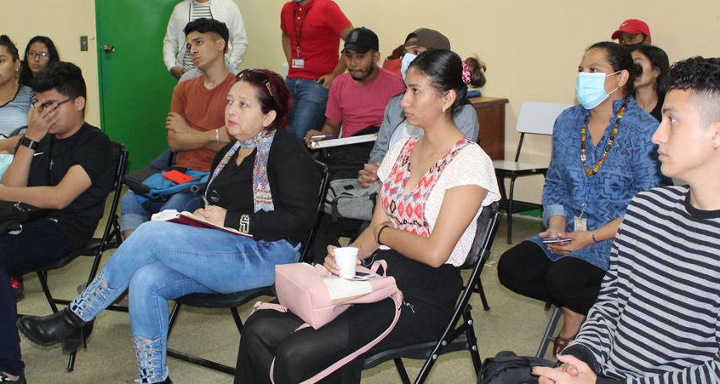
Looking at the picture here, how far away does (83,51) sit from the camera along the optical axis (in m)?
7.24

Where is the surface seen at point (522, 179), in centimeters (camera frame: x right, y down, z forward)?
(136, -11, 612)

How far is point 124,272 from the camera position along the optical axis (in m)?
2.75

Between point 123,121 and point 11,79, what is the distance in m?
2.78

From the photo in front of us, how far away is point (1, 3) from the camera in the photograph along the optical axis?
21.5 ft

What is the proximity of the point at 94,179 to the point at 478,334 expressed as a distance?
195 cm

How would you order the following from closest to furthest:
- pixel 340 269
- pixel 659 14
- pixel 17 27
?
pixel 340 269 < pixel 659 14 < pixel 17 27

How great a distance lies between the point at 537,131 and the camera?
5648mm

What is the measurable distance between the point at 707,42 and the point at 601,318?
12.4ft

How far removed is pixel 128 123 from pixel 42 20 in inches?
48.3

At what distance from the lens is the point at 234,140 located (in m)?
3.71

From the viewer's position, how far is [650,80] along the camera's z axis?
12.6 feet

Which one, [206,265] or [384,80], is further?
[384,80]

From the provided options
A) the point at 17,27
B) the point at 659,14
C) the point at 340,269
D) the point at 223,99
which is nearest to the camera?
the point at 340,269

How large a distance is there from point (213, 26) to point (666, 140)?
123 inches

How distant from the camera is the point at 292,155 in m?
2.80

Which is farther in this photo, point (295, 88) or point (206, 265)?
point (295, 88)

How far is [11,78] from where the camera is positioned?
15.3 ft

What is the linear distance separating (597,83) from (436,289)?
47.9 inches

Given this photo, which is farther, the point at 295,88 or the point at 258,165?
the point at 295,88

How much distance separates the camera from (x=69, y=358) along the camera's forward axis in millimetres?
3337

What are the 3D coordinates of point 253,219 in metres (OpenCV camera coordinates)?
(-0.40, 0.10, 2.77)

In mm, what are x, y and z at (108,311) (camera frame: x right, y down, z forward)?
(-1354, 642, 3959)
